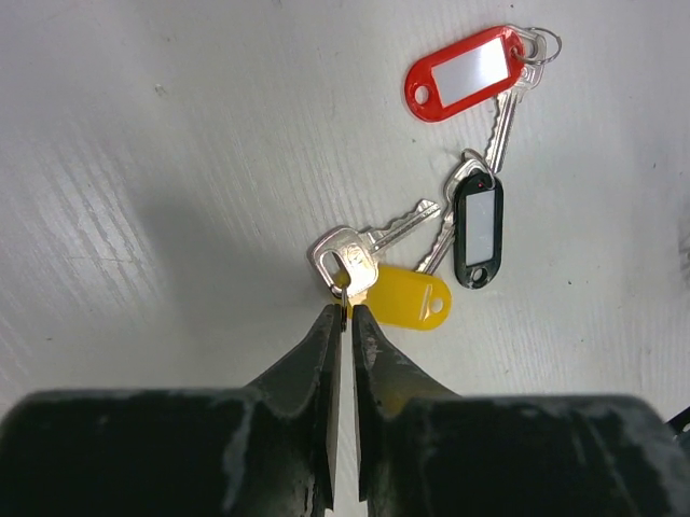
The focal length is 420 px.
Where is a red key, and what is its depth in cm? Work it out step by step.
Pixel: (472, 73)
Edges: (451, 44), (478, 101)
Span in the image = sqrt((478 - 451)^2 + (101 - 44)^2) = 63 px
Real span ≈ 2.2 cm
Distance from the camera = focal length * real span / span in the image = 420 * 2.2 / 63 = 14.7 cm
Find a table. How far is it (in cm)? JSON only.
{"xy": [162, 163], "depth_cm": 12.3}
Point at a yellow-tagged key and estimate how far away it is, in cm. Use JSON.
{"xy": [408, 297], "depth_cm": 15.9}
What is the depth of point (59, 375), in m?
0.128
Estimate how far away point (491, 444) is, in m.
0.031
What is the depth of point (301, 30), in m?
0.127
